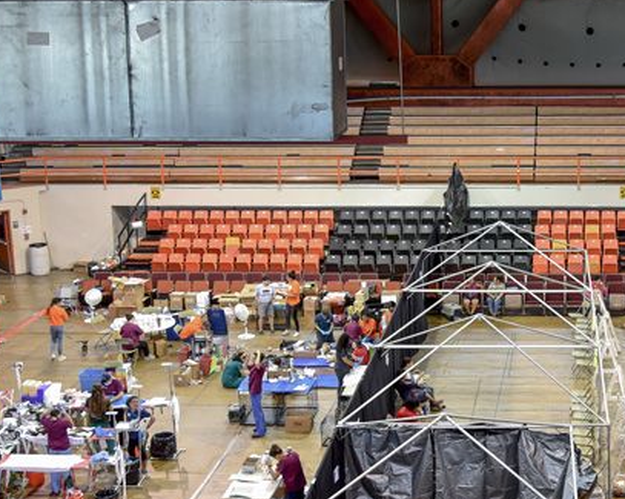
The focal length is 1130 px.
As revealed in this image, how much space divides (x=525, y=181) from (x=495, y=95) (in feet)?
61.9

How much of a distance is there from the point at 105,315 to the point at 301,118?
57.7 ft

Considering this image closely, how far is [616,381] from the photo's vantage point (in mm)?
18438

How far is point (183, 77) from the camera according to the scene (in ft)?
28.4

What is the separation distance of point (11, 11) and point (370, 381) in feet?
27.9

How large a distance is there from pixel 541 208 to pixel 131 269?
998cm

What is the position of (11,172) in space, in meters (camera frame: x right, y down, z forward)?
(-7.91, -2.05, 30.61)

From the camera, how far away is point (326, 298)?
78.1ft

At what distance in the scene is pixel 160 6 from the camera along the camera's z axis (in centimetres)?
850

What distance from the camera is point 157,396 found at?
1982 cm

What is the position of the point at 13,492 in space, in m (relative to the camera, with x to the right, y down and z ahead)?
(-4.15, 3.37, 16.35)

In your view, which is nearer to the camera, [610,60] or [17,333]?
[610,60]

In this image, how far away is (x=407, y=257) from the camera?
26329 mm

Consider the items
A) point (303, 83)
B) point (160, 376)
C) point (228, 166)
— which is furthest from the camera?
point (228, 166)

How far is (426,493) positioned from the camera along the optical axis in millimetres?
13408

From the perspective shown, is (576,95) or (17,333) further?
(17,333)

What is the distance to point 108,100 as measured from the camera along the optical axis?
29.0ft

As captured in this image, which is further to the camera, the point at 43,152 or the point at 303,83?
the point at 43,152

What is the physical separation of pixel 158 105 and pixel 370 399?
21.7 feet

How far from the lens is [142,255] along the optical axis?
27747mm

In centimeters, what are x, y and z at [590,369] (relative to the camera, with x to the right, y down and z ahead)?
(463, 201, 1855)

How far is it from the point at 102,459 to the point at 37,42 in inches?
326

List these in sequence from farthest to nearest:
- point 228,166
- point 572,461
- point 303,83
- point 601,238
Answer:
point 228,166, point 601,238, point 572,461, point 303,83
